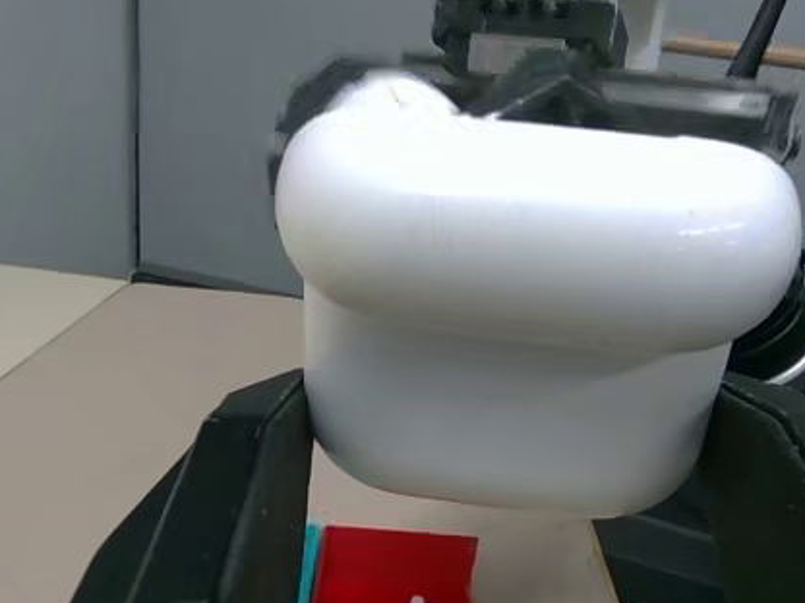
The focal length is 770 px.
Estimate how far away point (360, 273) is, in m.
0.074
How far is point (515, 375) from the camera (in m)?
0.086
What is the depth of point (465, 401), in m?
0.088
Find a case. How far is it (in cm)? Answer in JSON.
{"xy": [538, 312], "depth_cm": 7.4}
